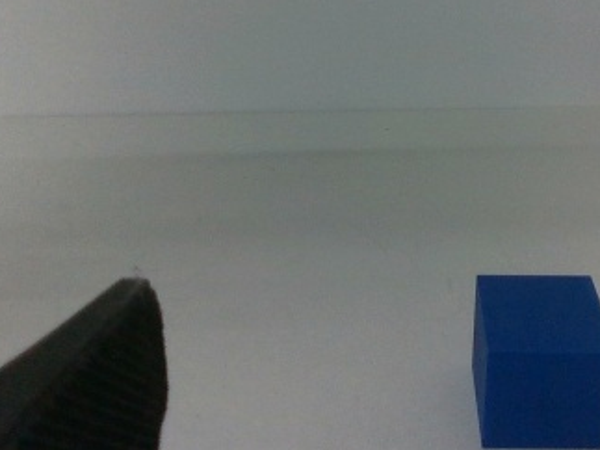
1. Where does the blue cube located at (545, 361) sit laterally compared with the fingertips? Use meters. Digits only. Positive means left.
-0.057
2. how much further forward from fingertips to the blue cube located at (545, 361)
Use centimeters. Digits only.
16.3
